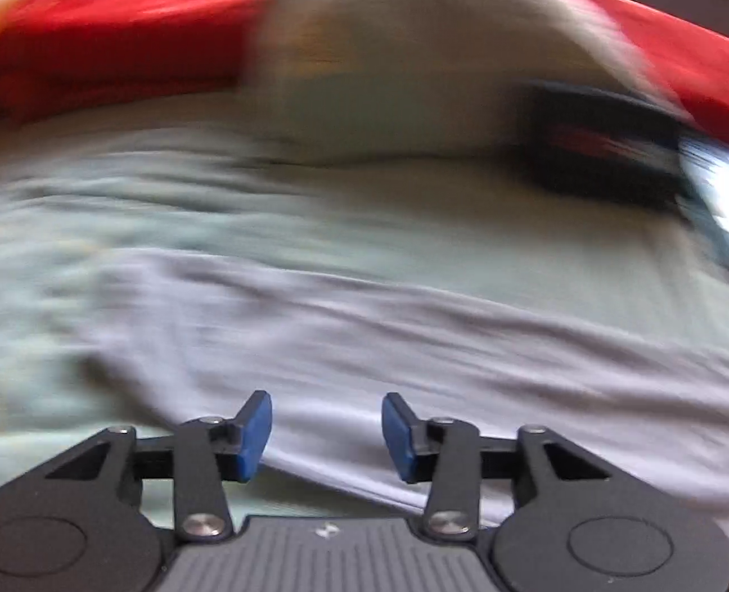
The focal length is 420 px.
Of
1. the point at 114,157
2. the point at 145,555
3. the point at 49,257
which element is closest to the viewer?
the point at 145,555

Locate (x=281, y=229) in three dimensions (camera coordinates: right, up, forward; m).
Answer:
(-0.056, 0.046, 0.279)

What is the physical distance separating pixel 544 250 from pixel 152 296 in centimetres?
26.2

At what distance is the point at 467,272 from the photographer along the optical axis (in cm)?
25.8

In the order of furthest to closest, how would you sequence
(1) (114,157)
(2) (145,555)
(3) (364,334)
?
1. (1) (114,157)
2. (3) (364,334)
3. (2) (145,555)

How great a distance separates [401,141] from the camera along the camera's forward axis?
334 mm

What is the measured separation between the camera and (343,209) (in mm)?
295

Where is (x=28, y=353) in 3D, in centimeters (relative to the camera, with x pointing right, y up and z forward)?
(-20.7, -3.5, 19.7)

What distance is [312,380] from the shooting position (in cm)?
20.2

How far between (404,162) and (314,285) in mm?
154

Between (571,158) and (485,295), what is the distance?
16.3 centimetres

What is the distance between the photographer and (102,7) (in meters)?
0.408

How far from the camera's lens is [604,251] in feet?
0.912

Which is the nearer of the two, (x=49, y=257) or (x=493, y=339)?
(x=493, y=339)

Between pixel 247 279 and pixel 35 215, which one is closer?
pixel 247 279

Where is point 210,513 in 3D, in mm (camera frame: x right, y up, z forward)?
(-26, -38, 62)

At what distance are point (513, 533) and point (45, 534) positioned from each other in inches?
3.09

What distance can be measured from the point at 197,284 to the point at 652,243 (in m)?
0.347

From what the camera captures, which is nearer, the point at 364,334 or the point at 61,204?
the point at 364,334

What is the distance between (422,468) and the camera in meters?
0.094

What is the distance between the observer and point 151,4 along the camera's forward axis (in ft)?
1.385

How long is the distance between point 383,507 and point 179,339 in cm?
13.9

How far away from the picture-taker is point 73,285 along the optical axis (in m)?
0.237
